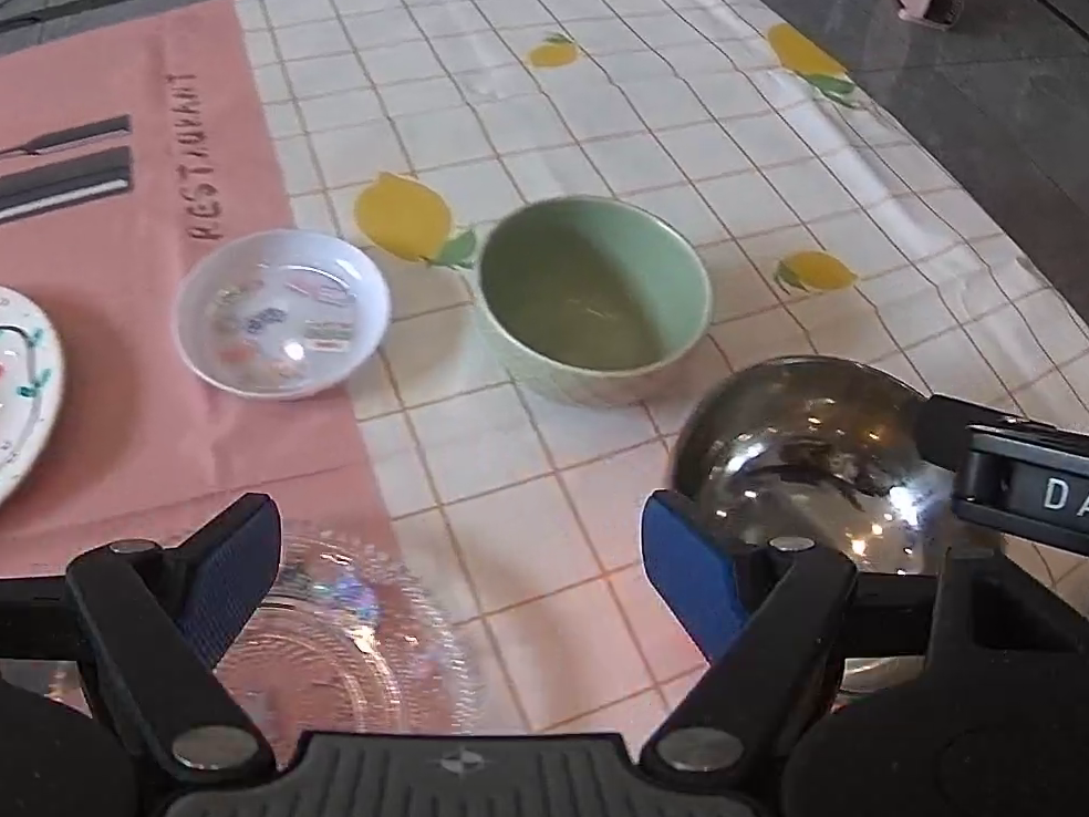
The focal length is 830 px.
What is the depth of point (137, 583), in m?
0.088
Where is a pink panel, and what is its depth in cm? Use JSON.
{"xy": [35, 190], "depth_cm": 43.4}
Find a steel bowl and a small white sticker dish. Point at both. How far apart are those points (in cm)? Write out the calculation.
Steel bowl: pixel (800, 457), depth ≈ 28.3 cm
Small white sticker dish: pixel (284, 313), depth ≈ 38.1 cm
Offset in the image plane ≈ 21.3 cm
Depth offset = 38.1 - 28.3 = 9.8 cm
Total distance = √(offset in the image plane² + depth offset²) = √(21.3² + 9.8²) = 23.4 cm
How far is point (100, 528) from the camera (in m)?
0.306
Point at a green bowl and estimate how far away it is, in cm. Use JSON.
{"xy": [593, 313], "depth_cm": 38.0}
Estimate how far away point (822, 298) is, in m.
0.407
